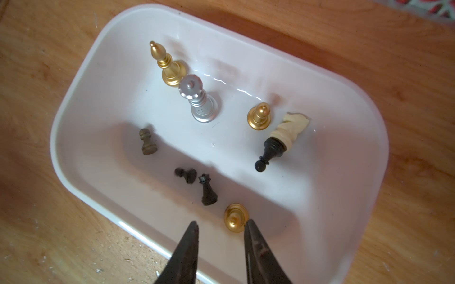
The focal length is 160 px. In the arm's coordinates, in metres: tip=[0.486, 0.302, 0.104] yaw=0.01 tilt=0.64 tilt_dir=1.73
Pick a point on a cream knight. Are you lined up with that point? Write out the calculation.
Cream knight: at (288, 133)
Where the gripper would land if it went straight down: (231, 200)
Gap right in the picture ~ 0.058 m
Gap up in the picture ~ 0.066 m
Picture right, in the arm's axes = (cos(yaw), sin(yaw)) = (cos(0.01), sin(0.01)) = (1.000, 0.010)
Picture up, in the arm's axes = (-sin(yaw), cos(yaw)) = (-0.010, 1.000)
Move = gap right * picture right + gap up * picture up = 0.058 * (1.000, 0.010) + 0.066 * (-0.010, 1.000) = (0.057, 0.067) m
New position = tip + move = (0.486, 0.302) + (0.057, 0.067) = (0.543, 0.369) m
Length of the move = sqrt(0.057**2 + 0.067**2) = 0.088 m
Lined up (within 0.02 m)? 0.088 >= 0.02, so no
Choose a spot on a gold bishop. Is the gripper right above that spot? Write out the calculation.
Gold bishop: at (167, 66)
Where the gripper would land if it went straight down: (231, 200)
Gap right in the picture ~ -0.066 m
Gap up in the picture ~ 0.132 m
Picture right, in the arm's axes = (cos(yaw), sin(yaw)) = (cos(0.01), sin(0.01)) = (1.000, 0.010)
Picture up, in the arm's axes = (-sin(yaw), cos(yaw)) = (-0.010, 1.000)
Move = gap right * picture right + gap up * picture up = -0.066 * (1.000, 0.010) + 0.132 * (-0.010, 1.000) = (-0.067, 0.131) m
New position = tip + move = (0.486, 0.302) + (-0.067, 0.131) = (0.419, 0.433) m
Length of the move = sqrt((-0.067)**2 + 0.131**2) = 0.147 m
Lined up (within 0.02 m)? 0.147 >= 0.02, so no
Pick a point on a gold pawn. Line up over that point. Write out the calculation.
Gold pawn: at (235, 218)
Where the gripper would land if it went straight down: (231, 200)
Gap right in the picture ~ 0.005 m
Gap up in the picture ~ -0.013 m
Picture right, in the arm's axes = (cos(yaw), sin(yaw)) = (cos(0.01), sin(0.01)) = (1.000, 0.010)
Picture up, in the arm's axes = (-sin(yaw), cos(yaw)) = (-0.010, 1.000)
Move = gap right * picture right + gap up * picture up = 0.005 * (1.000, 0.010) + (-0.013) * (-0.010, 1.000) = (0.005, -0.013) m
New position = tip + move = (0.486, 0.302) + (0.005, -0.013) = (0.491, 0.289) m
Length of the move = sqrt(0.005**2 + (-0.013)**2) = 0.014 m
Lined up to begin with (within 0.02 m)? 0.014 < 0.02, so yes
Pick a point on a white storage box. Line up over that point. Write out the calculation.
White storage box: at (81, 103)
Where the gripper would land if it went straight down: (231, 200)
Gap right in the picture ~ -0.136 m
Gap up in the picture ~ 0.087 m
Picture right, in the arm's axes = (cos(yaw), sin(yaw)) = (cos(0.01), sin(0.01)) = (1.000, 0.010)
Picture up, in the arm's axes = (-sin(yaw), cos(yaw)) = (-0.010, 1.000)
Move = gap right * picture right + gap up * picture up = -0.136 * (1.000, 0.010) + 0.087 * (-0.010, 1.000) = (-0.137, 0.086) m
New position = tip + move = (0.486, 0.302) + (-0.137, 0.086) = (0.349, 0.388) m
Length of the move = sqrt((-0.137)**2 + 0.086**2) = 0.162 m
Lined up to begin with (within 0.02 m)? 0.162 >= 0.02, so no
